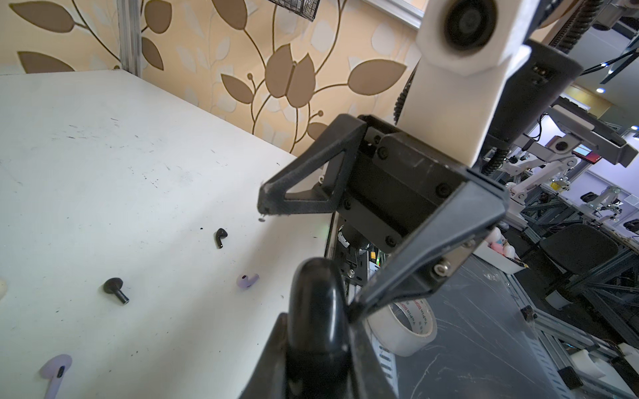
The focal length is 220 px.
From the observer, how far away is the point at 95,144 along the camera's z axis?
39.8 centimetres

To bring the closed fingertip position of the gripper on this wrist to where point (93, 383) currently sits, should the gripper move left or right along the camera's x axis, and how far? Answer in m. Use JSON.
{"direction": "left", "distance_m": 0.197}

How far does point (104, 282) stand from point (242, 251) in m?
0.160

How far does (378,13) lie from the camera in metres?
0.538

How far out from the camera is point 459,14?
0.291 feet

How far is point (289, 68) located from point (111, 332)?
0.636 m

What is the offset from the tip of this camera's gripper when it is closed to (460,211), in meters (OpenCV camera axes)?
(0.061, -0.046, 0.001)

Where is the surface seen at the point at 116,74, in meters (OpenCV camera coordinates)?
(-0.554, -0.318, 0.609)

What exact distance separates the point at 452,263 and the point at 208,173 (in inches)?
18.23

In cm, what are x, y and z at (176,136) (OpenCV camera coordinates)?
(-32.7, -13.4, 50.9)

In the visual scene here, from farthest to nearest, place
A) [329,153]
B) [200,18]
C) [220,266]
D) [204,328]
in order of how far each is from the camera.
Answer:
[200,18]
[220,266]
[204,328]
[329,153]

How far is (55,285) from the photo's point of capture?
0.234m

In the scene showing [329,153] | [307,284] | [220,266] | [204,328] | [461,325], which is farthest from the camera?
[461,325]

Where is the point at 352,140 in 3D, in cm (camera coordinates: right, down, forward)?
(2.0, -3.3, 13.3)

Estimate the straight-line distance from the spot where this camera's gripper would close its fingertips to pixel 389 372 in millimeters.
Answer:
287

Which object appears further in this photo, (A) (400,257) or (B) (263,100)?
(B) (263,100)

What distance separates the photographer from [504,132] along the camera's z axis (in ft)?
0.539

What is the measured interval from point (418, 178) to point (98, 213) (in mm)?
406

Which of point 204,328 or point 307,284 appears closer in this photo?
point 307,284

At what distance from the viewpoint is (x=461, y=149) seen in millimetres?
122

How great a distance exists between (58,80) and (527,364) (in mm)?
1110

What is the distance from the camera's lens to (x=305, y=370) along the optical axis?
0.207 ft

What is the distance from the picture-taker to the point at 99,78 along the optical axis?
564mm

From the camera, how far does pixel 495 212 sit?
9.5cm

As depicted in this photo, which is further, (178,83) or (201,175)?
(178,83)

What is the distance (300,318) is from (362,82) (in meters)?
0.652

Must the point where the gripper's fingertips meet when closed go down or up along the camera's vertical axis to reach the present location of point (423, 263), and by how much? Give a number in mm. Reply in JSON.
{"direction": "up", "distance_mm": 27}
